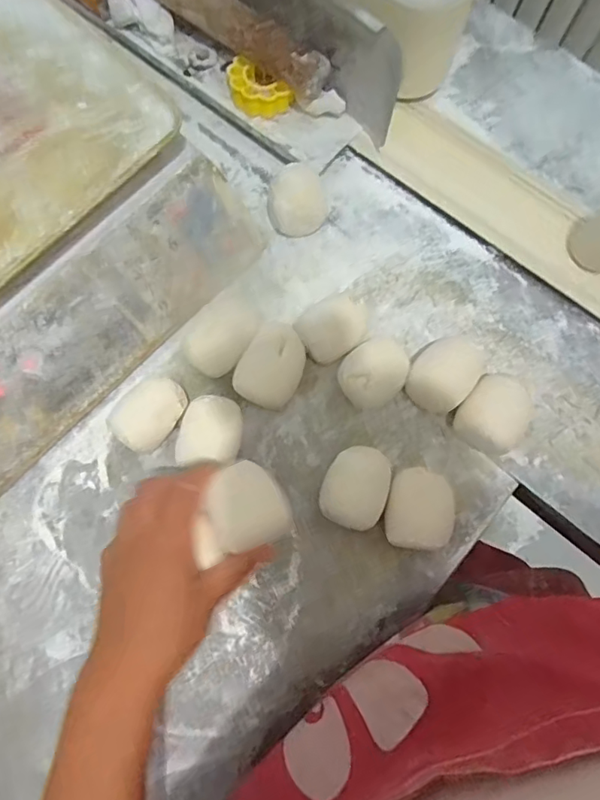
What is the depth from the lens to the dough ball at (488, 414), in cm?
42.6
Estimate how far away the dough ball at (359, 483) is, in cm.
41.5
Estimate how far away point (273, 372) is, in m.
0.409
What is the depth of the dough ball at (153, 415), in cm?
42.0
